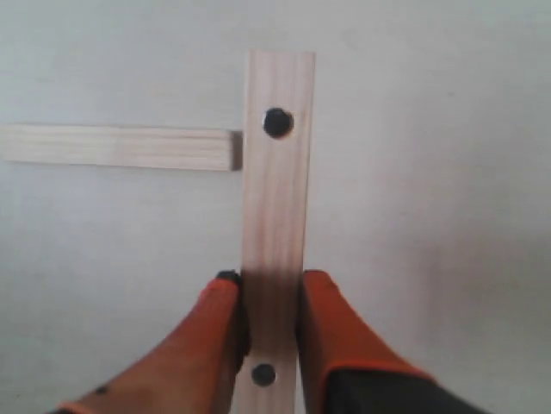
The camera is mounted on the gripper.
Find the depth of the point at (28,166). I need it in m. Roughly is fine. 0.20 m.
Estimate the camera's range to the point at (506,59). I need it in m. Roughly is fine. 0.17 m.
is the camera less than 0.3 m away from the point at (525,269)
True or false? True.
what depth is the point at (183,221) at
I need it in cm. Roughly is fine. 19 cm.
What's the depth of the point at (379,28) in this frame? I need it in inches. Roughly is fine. 7 in.
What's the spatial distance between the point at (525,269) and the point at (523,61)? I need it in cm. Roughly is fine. 8 cm.
